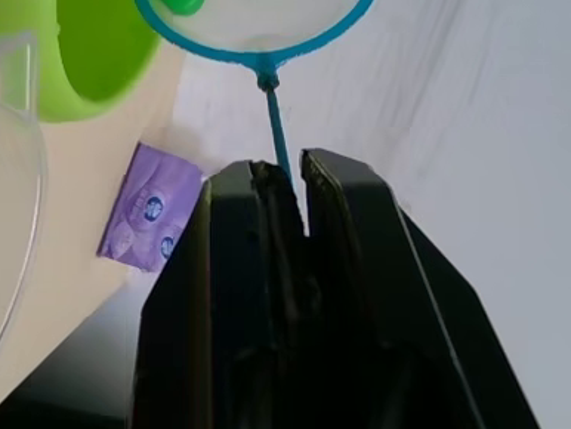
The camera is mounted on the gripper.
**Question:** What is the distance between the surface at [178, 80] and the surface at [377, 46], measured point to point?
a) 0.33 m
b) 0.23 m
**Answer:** b

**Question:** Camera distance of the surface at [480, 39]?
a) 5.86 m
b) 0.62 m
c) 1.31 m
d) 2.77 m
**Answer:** b

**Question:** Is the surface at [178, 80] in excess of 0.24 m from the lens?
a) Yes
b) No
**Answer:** a

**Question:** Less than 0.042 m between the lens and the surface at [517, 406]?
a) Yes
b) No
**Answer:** b

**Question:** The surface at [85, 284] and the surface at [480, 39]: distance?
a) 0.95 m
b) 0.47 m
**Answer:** b

